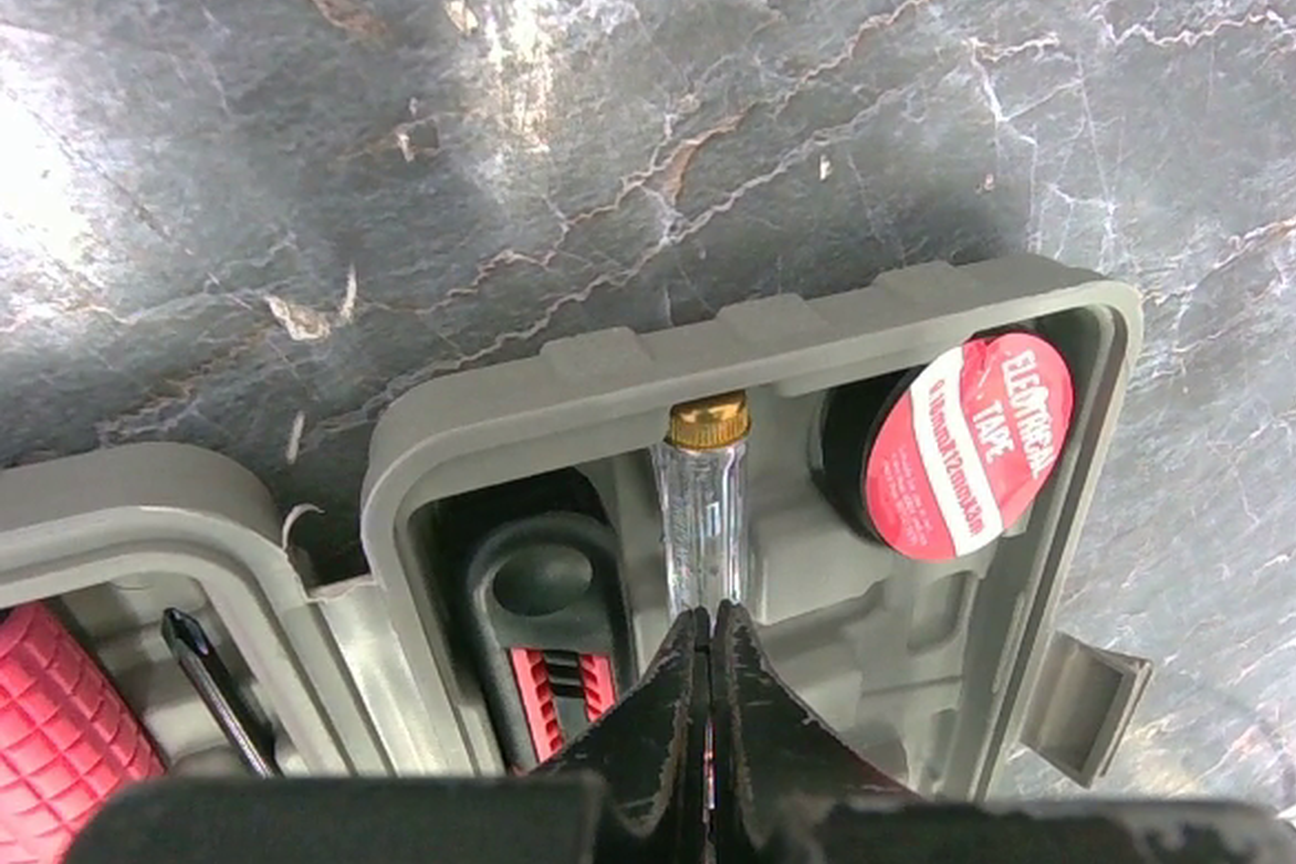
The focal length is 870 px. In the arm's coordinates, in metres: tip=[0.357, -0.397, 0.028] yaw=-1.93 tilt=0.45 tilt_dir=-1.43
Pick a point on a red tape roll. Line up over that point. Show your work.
Red tape roll: pixel (967, 445)
Going straight down, the gripper lands at: (672, 563)
Offset right in the picture ≈ 0.044 m
Offset up in the picture ≈ 0.028 m
Picture right, in the arm's axes = (cos(yaw), sin(yaw)) = (cos(-1.93), sin(-1.93)) = (-0.352, -0.936)
Picture up, in the arm's axes = (-sin(yaw), cos(yaw)) = (0.936, -0.352)
Move = offset right × picture right + offset up × picture up = 0.044 × (-0.352, -0.936) + 0.028 × (0.936, -0.352) = (0.011, -0.051) m
New position = tip + move = (0.357, -0.397) + (0.011, -0.051) = (0.368, -0.448) m
Length of the move = √(0.011² + (-0.051)²) = 0.052 m
Lined up before the move (within 0.02 m)? 0.052 ≥ 0.02, so no
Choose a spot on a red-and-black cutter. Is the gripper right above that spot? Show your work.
Red-and-black cutter: pixel (556, 672)
Going straight down, the gripper lands at: (672, 563)
Offset right in the picture ≈ -0.027 m
Offset up in the picture ≈ 0.005 m (measured in the arm's xy plane; from this camera angle, the point appears below the landing spot)
Picture right, in the arm's axes = (cos(yaw), sin(yaw)) = (cos(-1.93), sin(-1.93)) = (-0.352, -0.936)
Picture up, in the arm's axes = (-sin(yaw), cos(yaw)) = (0.936, -0.352)
Move = offset right × picture right + offset up × picture up = -0.027 × (-0.352, -0.936) + 0.005 × (0.936, -0.352) = (0.014, 0.024) m
New position = tip + move = (0.357, -0.397) + (0.014, 0.024) = (0.371, -0.373) m
Length of the move = √(0.014² + 0.024²) = 0.028 m
Lined up (within 0.02 m)? 0.028 ≥ 0.02, so no
